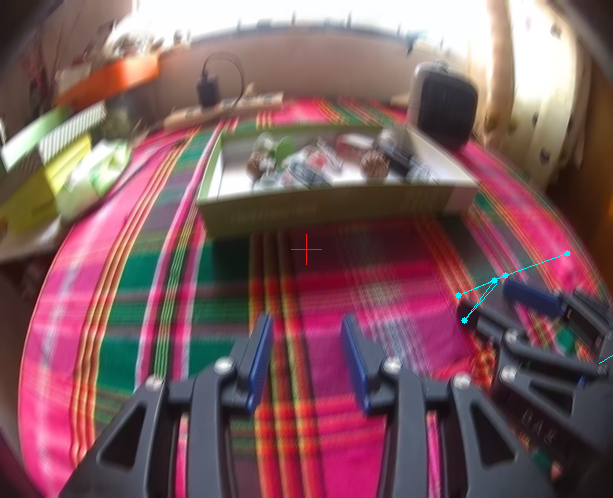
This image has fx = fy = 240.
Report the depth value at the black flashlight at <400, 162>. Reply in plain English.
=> 0.218 m or so.
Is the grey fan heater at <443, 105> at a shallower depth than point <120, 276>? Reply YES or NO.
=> NO
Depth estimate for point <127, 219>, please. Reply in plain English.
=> 0.195 m, roughly.
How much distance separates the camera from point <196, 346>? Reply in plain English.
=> Looks like 0.120 m.
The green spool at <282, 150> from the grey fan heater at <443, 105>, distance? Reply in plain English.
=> Close to 0.271 m.
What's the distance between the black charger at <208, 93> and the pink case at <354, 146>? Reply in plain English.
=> It's about 0.351 m.
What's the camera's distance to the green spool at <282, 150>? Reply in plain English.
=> Around 0.212 m.
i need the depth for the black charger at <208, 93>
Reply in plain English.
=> It's roughly 0.359 m from the lens.
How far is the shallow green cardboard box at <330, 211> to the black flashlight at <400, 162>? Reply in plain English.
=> approx 0.117 m
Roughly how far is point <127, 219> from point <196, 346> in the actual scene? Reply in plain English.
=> Around 0.173 m, point to point.
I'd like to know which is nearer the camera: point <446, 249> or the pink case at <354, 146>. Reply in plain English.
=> The closer one is point <446, 249>.
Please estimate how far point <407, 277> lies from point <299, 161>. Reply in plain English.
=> approx 0.129 m
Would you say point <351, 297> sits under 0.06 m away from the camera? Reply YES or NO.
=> NO
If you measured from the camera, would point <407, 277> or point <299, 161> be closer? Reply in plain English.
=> It looks like point <407, 277> is nearer.
